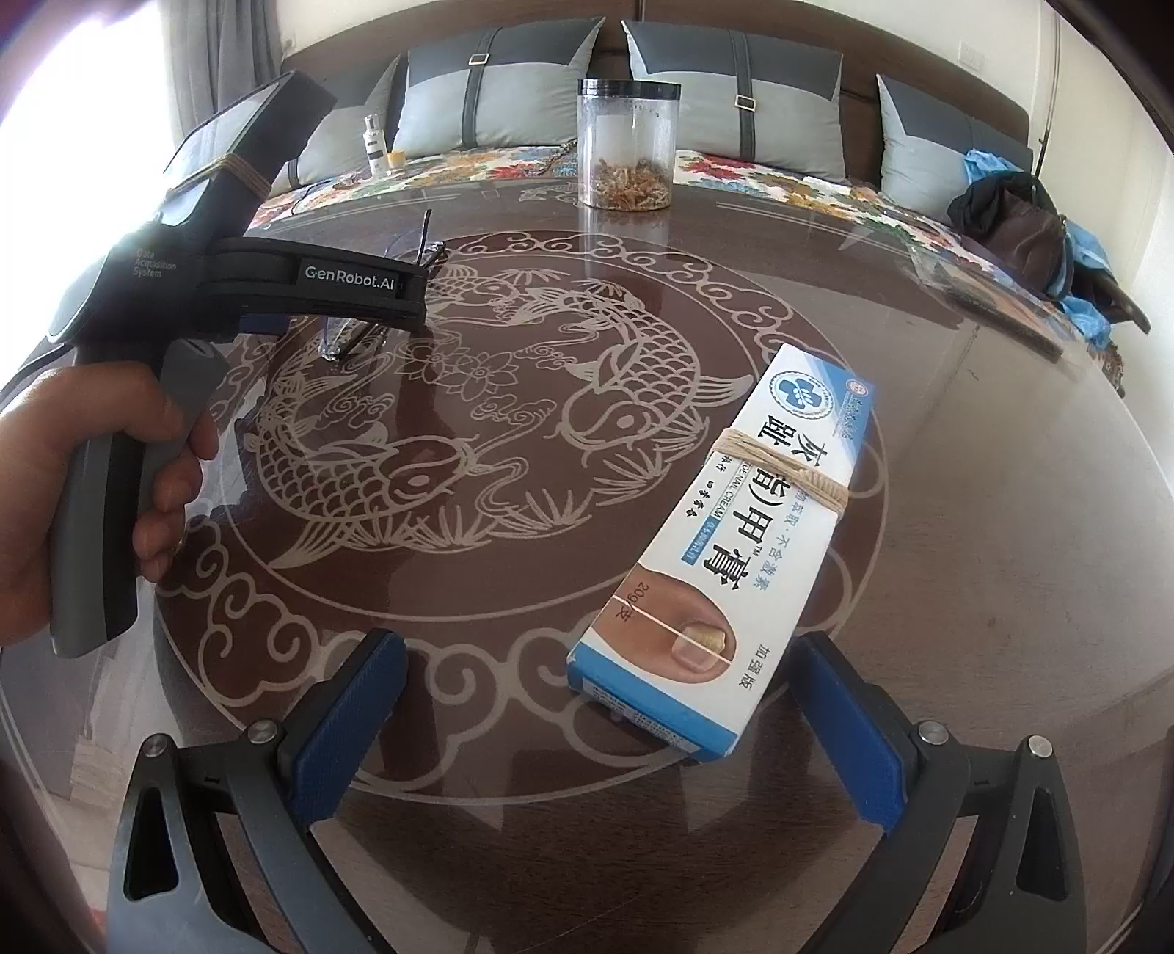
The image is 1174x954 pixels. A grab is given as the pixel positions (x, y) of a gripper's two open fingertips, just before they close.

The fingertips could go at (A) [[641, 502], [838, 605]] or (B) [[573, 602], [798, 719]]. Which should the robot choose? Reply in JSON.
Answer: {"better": "A", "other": "off_balance"}

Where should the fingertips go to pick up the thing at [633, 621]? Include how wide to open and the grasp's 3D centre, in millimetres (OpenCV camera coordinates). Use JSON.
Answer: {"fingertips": [[667, 471], [847, 572]], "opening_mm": 65, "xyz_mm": [49, 5, 131]}

